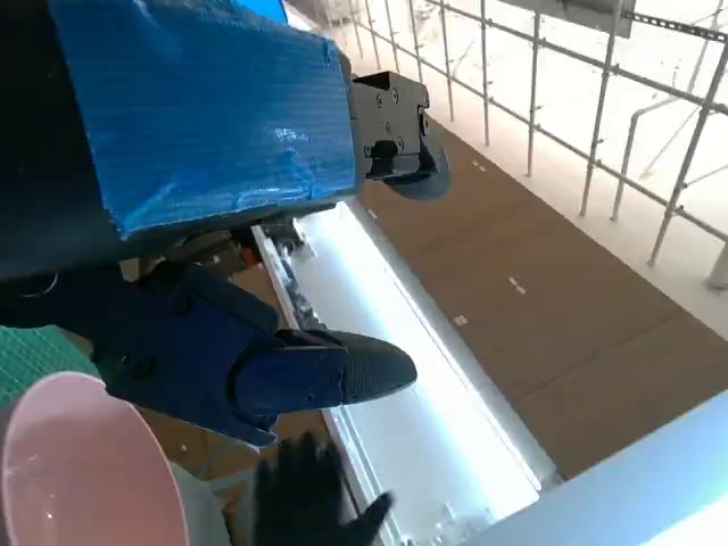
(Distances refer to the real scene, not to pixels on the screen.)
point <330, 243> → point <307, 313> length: 0.62 m
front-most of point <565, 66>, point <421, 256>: point <421, 256>
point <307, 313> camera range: 2.66 m
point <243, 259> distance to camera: 2.90 m
